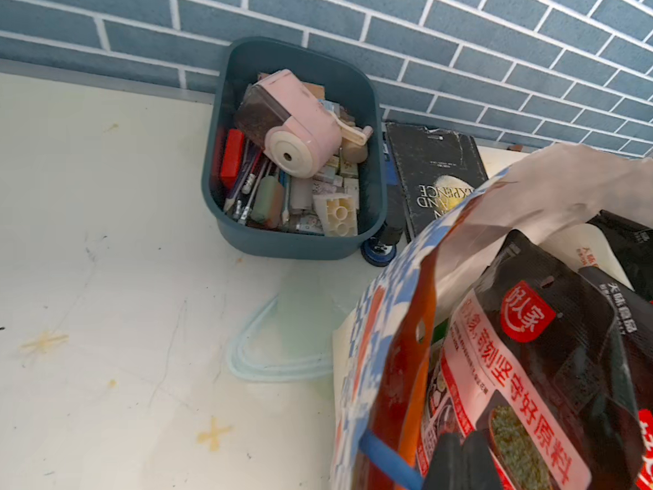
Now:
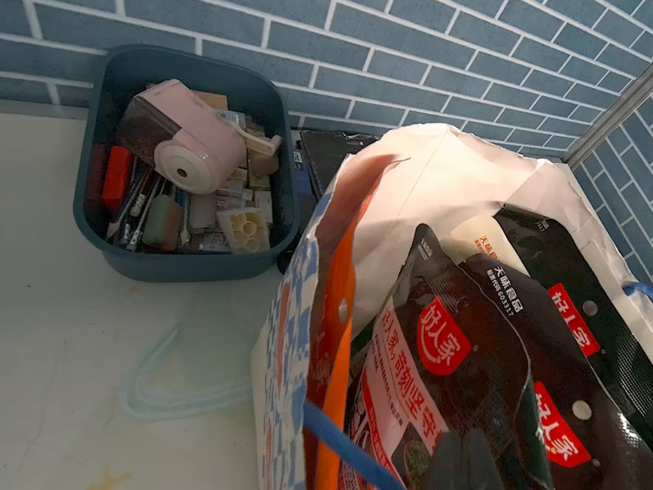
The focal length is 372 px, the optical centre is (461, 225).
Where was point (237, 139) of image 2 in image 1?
[335, 128]
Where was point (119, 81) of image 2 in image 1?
[239, 69]
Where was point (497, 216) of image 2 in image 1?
[595, 224]
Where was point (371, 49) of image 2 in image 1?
[459, 45]
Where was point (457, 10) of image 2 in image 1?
[549, 7]
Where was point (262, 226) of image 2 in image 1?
[352, 212]
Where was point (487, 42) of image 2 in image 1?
[576, 41]
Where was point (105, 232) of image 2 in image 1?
[223, 206]
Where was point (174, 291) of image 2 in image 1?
[273, 265]
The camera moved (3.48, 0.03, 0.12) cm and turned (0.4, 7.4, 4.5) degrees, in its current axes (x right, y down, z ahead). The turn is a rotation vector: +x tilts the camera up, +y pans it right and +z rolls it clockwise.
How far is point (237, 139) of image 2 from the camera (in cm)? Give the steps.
Match in image 1: (335, 128)
Lens distortion: small
Corrected for the turn = (335, 128) rotated by (-0.4, -7.4, -4.5) degrees = (271, 138)
Disparity in x = 271 - 237 = 34 px
Pixels from centre = 271 - 461 = -190 px
Depth = (focal length * move right - pixels from centre * move ahead) / disparity = (372 * 3.48 - (-190) * 0.12) / 34 = (1294.56 - (-22.8)) / 34 = 1317.36 / 34 = 38.7 cm
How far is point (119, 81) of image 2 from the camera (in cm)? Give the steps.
Match in image 1: (239, 69)
Lens distortion: small, but non-square pixels can throw off triangulation
Depth: about 37.8 cm
